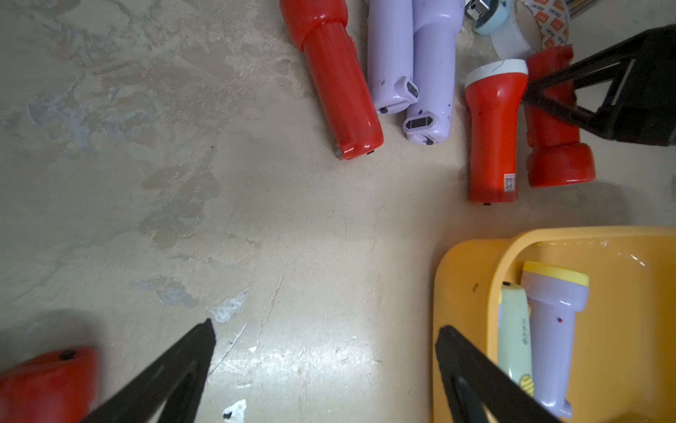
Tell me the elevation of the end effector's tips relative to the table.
9.4 centimeters

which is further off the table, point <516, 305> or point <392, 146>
point <516, 305>

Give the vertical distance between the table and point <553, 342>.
3.8 centimeters

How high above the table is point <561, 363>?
3.9 centimeters

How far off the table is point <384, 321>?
0.0 centimeters

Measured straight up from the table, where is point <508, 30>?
1.9 centimeters

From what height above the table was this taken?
18.8 centimeters

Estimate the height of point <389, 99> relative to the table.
2.7 centimeters

